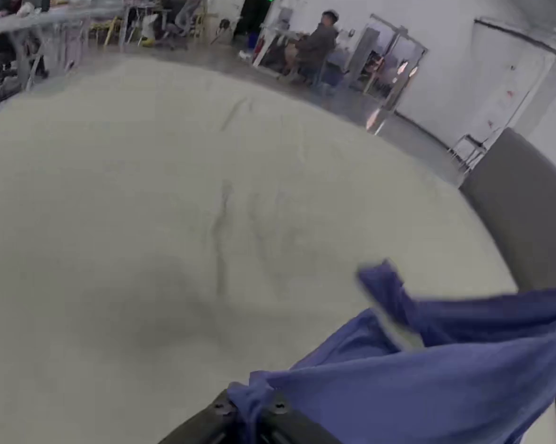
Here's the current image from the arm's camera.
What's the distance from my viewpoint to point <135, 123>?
I'd say 551 mm.
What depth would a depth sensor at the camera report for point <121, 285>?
It's roughly 278 mm from the lens.
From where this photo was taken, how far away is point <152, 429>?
The camera is 183 mm from point <152, 429>.
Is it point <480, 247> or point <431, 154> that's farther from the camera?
Point <431, 154> lies farther out.
